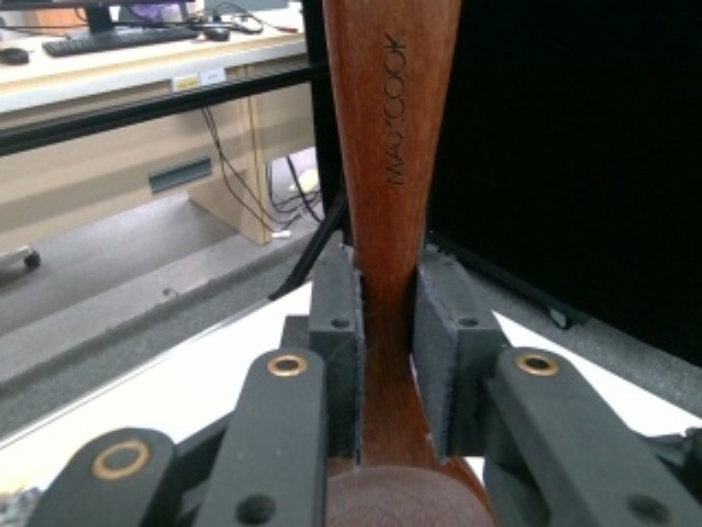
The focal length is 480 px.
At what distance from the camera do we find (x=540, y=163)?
3.847ft

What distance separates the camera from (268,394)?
6.4 cm

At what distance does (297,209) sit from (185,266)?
508 mm

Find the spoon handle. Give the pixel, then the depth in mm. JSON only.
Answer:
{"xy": [391, 143], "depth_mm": 88}

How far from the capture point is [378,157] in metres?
0.089

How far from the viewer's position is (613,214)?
1.101 meters

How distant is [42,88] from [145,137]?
303mm

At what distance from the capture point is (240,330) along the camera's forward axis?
0.564 meters

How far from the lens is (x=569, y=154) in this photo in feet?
3.646

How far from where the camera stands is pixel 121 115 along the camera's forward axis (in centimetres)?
94.7

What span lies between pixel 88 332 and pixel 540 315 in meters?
1.385

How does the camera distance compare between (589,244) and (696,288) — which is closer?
(696,288)

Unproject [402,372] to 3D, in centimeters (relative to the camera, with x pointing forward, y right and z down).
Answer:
(11.1, 1.2, 2.5)

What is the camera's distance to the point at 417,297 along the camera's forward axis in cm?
9.7

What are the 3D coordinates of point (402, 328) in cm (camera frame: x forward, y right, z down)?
(10.7, 1.1, 1.4)

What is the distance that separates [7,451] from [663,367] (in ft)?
4.791

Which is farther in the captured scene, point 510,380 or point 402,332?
point 402,332
